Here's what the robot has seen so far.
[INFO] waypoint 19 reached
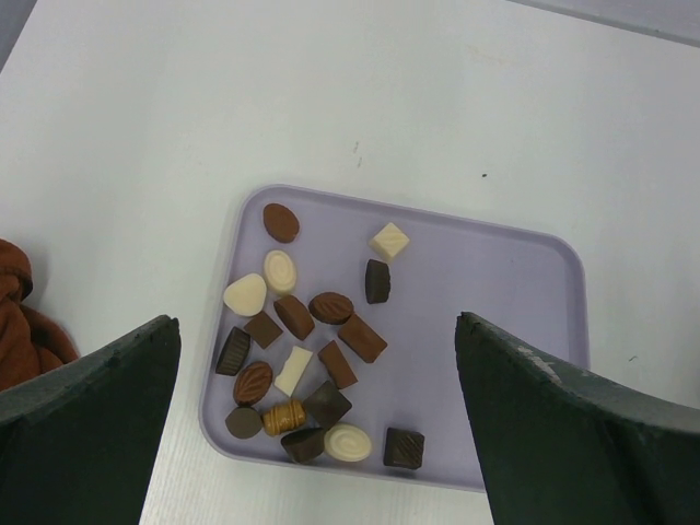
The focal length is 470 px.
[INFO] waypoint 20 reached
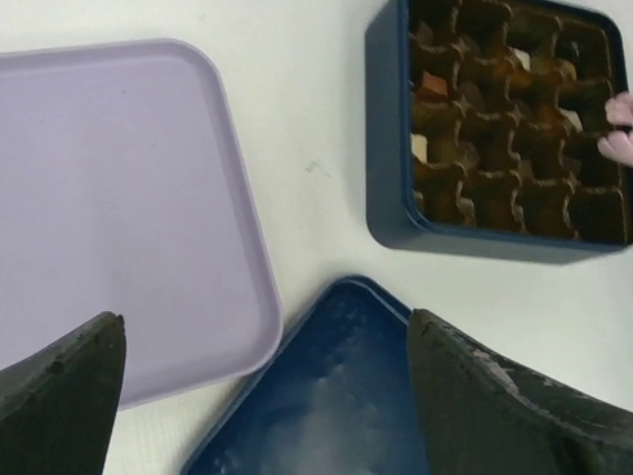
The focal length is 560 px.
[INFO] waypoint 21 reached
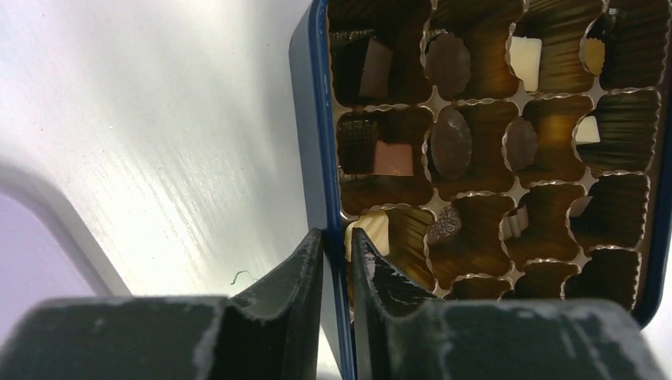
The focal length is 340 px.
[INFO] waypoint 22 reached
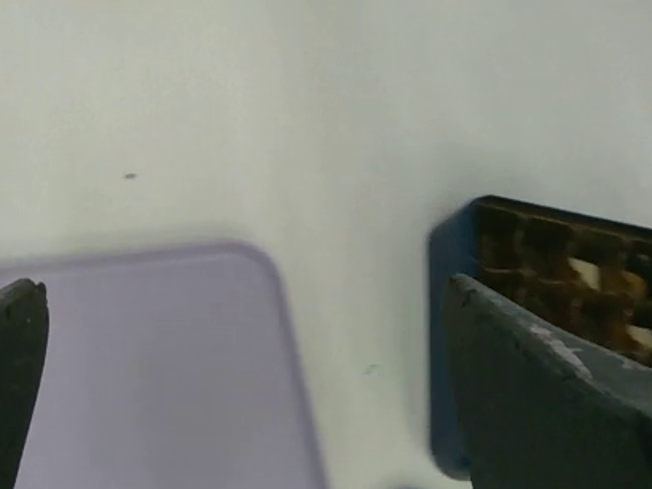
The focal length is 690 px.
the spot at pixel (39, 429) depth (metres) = 0.386
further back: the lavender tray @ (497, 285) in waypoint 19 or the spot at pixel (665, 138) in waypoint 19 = spot at pixel (665, 138) in waypoint 19
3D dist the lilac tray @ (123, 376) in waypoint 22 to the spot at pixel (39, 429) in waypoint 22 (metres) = 0.056
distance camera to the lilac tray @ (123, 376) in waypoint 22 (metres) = 0.414
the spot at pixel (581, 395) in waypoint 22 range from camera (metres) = 0.092
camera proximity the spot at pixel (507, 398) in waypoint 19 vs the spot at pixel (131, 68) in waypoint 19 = spot at pixel (507, 398) in waypoint 19
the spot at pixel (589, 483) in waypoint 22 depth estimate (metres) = 0.091
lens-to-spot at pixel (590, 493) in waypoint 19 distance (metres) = 0.077
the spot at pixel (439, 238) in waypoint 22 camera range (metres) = 0.506
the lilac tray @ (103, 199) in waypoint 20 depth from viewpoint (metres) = 0.333
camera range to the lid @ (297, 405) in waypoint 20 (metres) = 0.345
